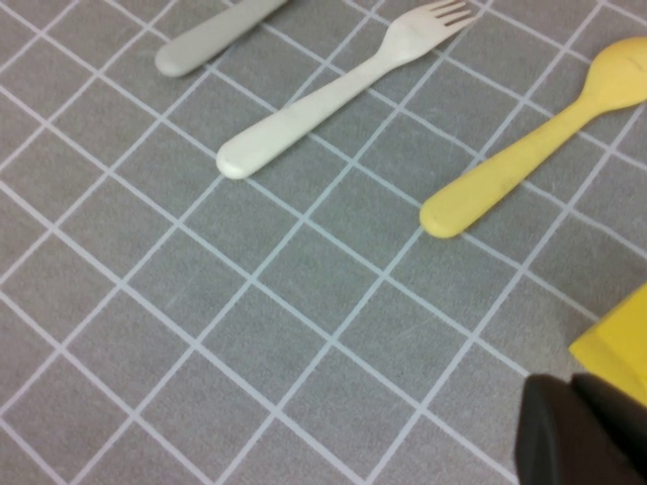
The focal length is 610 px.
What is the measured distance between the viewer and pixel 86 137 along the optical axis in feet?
1.05

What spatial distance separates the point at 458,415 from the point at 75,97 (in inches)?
9.95

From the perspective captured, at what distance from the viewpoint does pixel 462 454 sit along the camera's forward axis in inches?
9.96

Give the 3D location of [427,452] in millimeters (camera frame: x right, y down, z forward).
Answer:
(43, 81, 254)

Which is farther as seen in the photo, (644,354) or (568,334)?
(568,334)

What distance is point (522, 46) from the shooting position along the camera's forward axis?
0.32 meters

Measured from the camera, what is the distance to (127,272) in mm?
292

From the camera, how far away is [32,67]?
34.0 centimetres

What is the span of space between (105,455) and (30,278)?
0.306ft

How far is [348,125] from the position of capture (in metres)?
0.31

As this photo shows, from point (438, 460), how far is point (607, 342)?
8.1 centimetres

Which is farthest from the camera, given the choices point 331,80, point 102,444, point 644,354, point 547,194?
point 331,80

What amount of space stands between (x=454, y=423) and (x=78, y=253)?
0.628 ft

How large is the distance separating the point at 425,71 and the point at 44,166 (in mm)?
202

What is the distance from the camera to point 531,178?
0.29 metres

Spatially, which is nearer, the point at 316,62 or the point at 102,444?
the point at 102,444

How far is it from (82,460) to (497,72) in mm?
270

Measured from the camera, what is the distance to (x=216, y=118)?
319 millimetres

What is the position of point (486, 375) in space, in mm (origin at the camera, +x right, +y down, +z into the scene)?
(71, 51, 263)

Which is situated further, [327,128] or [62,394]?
[327,128]

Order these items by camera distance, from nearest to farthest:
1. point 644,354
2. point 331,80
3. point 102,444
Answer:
point 644,354, point 102,444, point 331,80

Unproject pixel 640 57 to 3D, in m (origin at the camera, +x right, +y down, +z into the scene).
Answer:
(0.154, -0.097, 0.299)

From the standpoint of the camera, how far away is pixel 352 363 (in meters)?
0.27
